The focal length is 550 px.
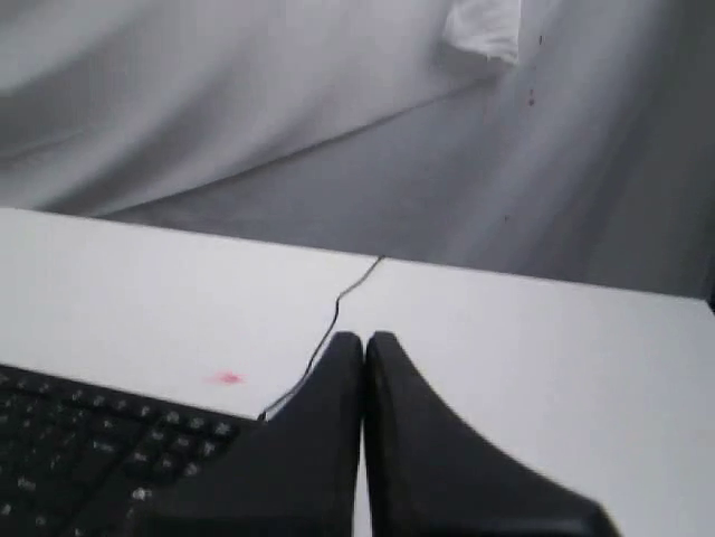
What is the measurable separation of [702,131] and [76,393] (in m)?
1.188

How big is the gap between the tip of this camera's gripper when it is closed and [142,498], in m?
0.269

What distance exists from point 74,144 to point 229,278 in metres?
0.930

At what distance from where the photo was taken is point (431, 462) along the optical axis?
6.7 cm

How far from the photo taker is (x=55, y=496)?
33.1 cm

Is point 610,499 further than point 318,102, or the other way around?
point 318,102

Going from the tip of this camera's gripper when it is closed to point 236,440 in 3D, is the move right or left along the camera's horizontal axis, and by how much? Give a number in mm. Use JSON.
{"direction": "left", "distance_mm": 83}

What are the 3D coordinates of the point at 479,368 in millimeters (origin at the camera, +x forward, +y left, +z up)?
(515, -115, -114)

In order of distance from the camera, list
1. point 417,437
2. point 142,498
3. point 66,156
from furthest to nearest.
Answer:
point 66,156, point 142,498, point 417,437

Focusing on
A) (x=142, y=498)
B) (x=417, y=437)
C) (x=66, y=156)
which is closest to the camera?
(x=417, y=437)

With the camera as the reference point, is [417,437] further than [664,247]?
No

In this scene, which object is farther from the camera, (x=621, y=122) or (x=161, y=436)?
(x=621, y=122)

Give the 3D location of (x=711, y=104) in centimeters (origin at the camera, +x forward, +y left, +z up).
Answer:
(109.5, -69.9, 27.9)

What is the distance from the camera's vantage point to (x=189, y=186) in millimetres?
1355

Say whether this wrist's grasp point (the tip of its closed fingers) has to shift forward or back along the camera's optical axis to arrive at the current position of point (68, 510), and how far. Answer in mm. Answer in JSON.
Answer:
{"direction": "forward", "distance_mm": 203}

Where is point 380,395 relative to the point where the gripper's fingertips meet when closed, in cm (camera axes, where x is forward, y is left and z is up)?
(-3.2, -0.2, 1.0)

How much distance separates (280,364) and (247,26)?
90.2 centimetres

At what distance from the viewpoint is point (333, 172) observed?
1275 millimetres

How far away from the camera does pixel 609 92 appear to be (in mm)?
1122

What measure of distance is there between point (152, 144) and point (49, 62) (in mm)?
286

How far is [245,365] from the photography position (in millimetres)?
499

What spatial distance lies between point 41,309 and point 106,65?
87.0cm

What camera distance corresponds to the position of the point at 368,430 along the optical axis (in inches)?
4.03

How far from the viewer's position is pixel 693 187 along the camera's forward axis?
3.758ft

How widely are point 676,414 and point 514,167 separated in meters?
0.799

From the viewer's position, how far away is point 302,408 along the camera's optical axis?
3.23 inches

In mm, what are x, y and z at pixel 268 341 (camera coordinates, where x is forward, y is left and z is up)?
(535, 85, -93)
